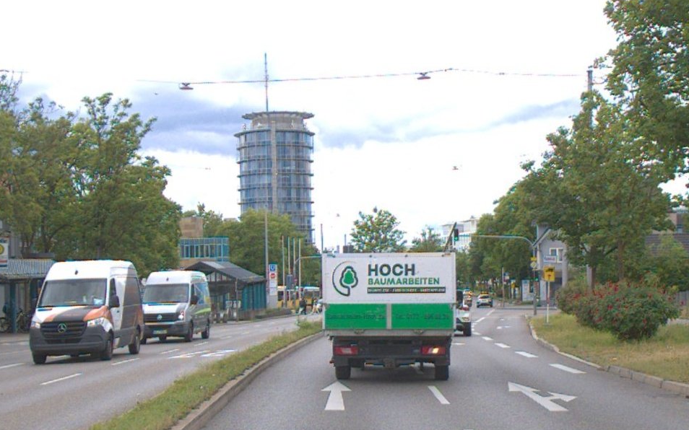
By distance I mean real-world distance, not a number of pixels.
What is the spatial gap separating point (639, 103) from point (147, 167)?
5646cm

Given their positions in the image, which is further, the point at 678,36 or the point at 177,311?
the point at 177,311

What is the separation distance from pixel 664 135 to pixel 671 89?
883 mm

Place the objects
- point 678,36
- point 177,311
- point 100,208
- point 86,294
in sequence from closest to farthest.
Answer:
point 678,36, point 86,294, point 177,311, point 100,208

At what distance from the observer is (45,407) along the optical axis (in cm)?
1630

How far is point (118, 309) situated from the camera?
31070 mm

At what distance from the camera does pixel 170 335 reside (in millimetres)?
42595

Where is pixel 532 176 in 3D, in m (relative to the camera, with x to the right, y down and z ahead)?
(7.80, -1.52, 48.42)

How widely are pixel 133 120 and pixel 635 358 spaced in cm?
5633

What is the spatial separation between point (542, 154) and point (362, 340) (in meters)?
32.6

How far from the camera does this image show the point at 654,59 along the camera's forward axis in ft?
74.4

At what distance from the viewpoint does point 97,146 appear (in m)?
78.4

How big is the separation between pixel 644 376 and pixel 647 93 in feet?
15.8

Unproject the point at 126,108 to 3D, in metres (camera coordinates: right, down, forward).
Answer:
(-13.96, -6.45, 75.06)

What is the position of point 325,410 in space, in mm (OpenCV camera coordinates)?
(-247, 2404, 14965)

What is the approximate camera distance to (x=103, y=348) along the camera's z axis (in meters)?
29.9

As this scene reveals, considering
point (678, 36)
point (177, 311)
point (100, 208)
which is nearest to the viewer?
point (678, 36)

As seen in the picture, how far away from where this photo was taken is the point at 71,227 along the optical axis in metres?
78.0

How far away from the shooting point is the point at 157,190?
73.3 meters

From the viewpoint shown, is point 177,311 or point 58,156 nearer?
point 177,311

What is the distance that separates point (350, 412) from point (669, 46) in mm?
11464

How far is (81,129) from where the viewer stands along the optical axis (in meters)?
77.6
